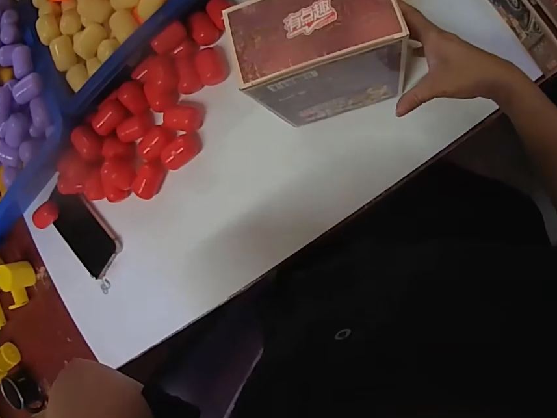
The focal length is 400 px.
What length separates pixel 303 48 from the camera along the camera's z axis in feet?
0.861

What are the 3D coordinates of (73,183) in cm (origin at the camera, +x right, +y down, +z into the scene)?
(-28.1, -2.7, 49.4)

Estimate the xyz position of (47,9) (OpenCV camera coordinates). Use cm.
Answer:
(-34.9, -27.1, 45.6)

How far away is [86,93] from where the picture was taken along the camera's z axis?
447mm

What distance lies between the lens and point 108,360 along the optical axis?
1.796ft

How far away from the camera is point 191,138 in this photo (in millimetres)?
478

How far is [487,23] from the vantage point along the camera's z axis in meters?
0.372

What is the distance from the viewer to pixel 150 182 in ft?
1.589

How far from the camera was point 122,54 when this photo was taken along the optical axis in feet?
1.430

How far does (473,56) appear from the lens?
0.311 m

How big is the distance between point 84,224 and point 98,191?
62 mm

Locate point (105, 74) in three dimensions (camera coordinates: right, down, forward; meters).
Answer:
(-0.221, -0.159, 0.444)

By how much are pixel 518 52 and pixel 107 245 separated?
57.3 cm

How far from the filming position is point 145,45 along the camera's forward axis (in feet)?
1.466
